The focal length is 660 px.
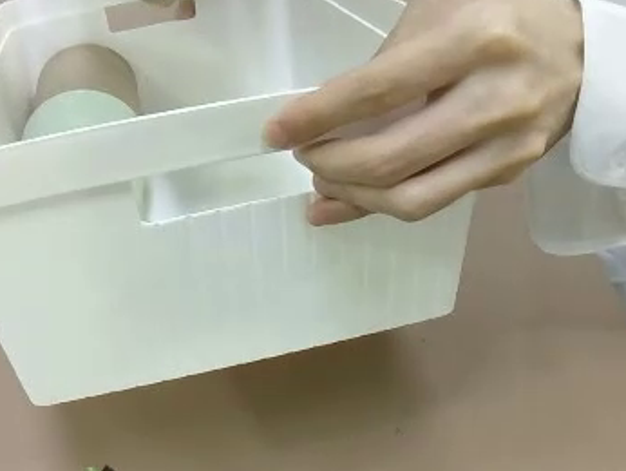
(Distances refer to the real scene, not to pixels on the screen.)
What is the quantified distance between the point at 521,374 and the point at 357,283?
10.04 inches

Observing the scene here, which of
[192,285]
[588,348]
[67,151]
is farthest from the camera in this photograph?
[588,348]

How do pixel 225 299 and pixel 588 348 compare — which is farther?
pixel 588 348

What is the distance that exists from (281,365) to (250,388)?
33mm

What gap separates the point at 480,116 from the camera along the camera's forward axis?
0.708ft

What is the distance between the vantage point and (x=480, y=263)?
59.8 centimetres

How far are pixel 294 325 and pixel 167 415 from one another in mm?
195

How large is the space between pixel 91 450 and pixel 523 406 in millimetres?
350

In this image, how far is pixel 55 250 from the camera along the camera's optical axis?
0.278 metres

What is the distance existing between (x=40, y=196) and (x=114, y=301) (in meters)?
0.072

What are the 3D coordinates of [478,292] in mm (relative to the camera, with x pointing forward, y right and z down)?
(577, 150, 50)

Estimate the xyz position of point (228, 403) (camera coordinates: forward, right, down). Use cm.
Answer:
(49.9, -6.5, 13.2)

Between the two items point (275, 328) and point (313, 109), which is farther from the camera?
point (275, 328)

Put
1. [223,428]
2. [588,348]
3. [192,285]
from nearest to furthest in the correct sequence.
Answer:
[192,285], [223,428], [588,348]

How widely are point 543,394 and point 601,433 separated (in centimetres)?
6.2

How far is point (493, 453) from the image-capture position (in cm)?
48.1

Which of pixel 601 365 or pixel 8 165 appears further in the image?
pixel 601 365

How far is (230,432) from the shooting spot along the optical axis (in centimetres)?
48.4

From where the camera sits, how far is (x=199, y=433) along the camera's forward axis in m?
0.481

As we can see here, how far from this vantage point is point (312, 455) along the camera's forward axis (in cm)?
47.6

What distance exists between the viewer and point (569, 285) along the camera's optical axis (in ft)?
1.924

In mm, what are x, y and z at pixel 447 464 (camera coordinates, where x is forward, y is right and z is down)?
(475, 106, 174)

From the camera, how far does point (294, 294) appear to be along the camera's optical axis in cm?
33.6
